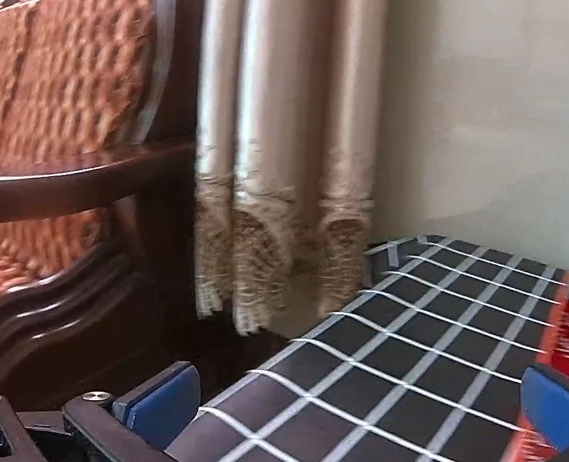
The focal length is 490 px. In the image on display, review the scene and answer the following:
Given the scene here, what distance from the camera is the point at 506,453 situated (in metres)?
0.221

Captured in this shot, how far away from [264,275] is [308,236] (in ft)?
0.260

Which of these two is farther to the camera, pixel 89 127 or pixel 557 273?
pixel 89 127

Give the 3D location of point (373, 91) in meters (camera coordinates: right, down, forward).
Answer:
(0.097, -0.158, 0.533)

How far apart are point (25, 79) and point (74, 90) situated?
26.9cm

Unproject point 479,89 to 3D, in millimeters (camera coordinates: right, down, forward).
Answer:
(217, -163, 512)

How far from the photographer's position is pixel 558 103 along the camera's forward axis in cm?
45.8

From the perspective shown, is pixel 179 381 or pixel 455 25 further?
pixel 455 25

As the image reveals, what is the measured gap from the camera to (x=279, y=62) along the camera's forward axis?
19.61 inches

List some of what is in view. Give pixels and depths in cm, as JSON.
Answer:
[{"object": "hanging curtain", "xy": [284, 71], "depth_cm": 50.5}]

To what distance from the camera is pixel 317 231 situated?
1.949ft

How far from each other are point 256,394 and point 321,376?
0.143ft

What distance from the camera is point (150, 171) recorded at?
22.92 inches

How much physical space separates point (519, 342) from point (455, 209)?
0.867 feet

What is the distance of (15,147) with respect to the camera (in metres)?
0.848

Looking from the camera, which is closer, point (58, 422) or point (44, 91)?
point (58, 422)

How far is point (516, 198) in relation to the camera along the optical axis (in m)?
0.513

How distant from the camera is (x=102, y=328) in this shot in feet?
1.979
